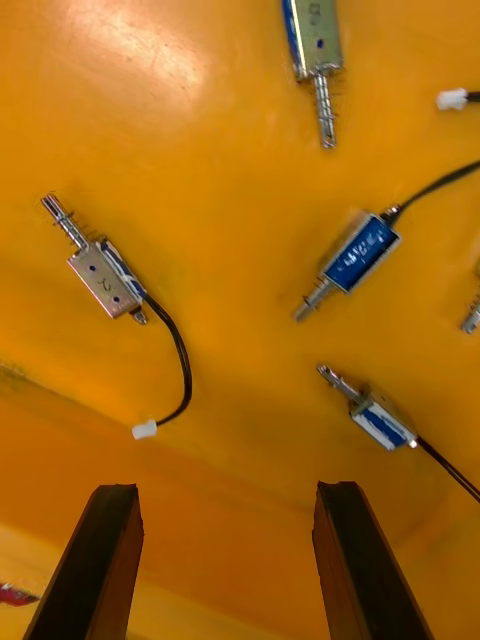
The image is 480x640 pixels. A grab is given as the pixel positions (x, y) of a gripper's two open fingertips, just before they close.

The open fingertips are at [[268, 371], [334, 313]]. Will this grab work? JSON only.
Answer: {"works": false, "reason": "misses"}

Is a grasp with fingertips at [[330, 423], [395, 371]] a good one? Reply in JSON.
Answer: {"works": true}

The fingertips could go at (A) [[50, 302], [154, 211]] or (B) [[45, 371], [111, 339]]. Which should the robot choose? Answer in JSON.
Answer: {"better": "A", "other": "misses"}

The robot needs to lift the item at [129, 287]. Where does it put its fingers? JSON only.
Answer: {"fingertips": [[69, 283], [139, 236]]}

